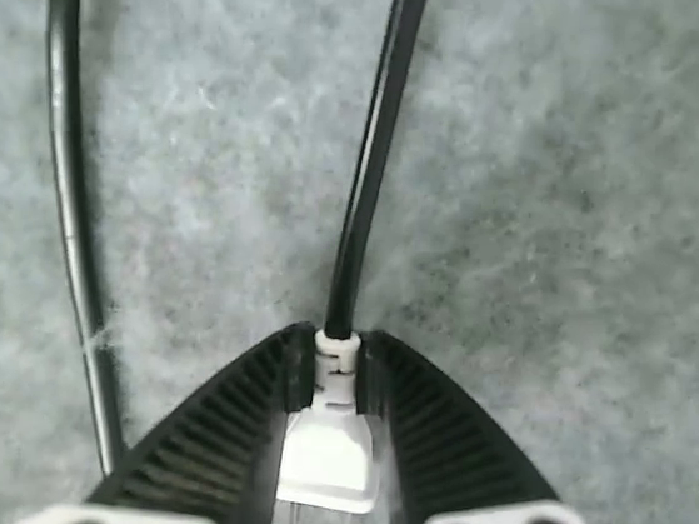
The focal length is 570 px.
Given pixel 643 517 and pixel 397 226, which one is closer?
pixel 397 226

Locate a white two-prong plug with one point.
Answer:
(328, 453)

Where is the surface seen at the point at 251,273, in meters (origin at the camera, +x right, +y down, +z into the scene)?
(-0.021, 0.002, 0.125)

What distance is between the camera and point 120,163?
4.63 inches

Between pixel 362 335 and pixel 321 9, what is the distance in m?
0.07

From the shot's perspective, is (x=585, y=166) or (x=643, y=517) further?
(x=643, y=517)

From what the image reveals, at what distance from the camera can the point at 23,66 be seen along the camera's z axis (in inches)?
4.41

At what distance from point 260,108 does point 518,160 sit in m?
0.05

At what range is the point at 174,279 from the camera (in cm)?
12.6

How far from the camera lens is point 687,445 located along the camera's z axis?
13.6 cm

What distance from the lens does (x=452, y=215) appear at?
0.392ft

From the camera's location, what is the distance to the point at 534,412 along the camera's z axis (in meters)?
0.13

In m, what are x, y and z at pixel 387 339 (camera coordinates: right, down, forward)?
(0.008, 0.016, 0.118)

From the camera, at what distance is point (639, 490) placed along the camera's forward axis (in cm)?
14.0

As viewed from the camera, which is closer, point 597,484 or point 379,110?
point 379,110

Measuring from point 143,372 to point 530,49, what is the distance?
0.11 m

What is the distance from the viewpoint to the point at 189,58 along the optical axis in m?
0.11
